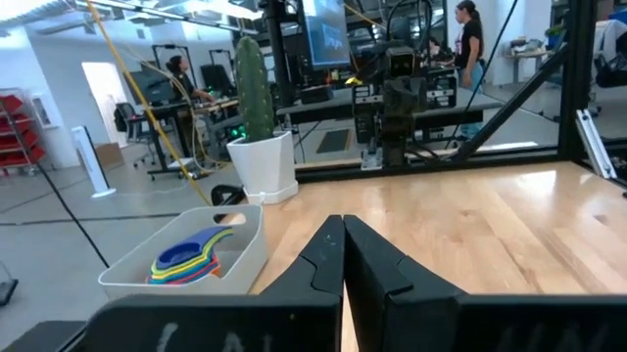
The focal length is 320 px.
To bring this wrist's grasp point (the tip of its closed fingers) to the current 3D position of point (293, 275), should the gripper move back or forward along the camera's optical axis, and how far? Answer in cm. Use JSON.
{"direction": "back", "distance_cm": 4.4}

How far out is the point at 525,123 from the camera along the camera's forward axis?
3781 mm

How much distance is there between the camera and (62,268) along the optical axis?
2327mm

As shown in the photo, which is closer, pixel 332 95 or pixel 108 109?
pixel 332 95

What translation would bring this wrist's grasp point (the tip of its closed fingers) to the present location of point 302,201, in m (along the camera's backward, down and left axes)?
(-0.567, 0.029, 0.039)

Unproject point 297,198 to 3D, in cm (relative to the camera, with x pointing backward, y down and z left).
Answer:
(-69.4, 4.3, 4.1)

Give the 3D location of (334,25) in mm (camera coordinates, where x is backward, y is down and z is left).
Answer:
(-1331, -646, -78)

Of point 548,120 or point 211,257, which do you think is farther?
point 548,120

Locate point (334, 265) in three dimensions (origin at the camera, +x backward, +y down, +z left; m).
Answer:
(-0.070, 0.019, -0.004)

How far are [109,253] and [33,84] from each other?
4.595 meters

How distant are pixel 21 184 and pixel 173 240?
22.147 feet

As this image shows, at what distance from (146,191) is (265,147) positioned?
3.815m

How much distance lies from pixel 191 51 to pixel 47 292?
14.492ft

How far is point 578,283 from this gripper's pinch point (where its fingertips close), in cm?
36.3

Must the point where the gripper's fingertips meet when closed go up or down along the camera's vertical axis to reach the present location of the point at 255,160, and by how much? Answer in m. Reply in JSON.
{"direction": "up", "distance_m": 0.057}

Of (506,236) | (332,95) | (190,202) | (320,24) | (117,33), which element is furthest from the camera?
(117,33)

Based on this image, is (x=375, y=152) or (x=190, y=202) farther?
(x=190, y=202)

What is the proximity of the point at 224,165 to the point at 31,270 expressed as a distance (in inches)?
92.02

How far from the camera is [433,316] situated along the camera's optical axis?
0.043m

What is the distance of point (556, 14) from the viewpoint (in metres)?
4.674

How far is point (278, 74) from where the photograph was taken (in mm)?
1183

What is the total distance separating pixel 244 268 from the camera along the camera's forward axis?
0.394 m

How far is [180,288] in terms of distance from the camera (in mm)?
308

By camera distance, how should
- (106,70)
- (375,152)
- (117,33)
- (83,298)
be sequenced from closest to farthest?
(375,152) < (83,298) < (117,33) < (106,70)

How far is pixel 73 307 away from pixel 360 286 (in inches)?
93.74

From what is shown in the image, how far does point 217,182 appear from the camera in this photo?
3.671 metres

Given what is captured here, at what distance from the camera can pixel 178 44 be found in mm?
5269
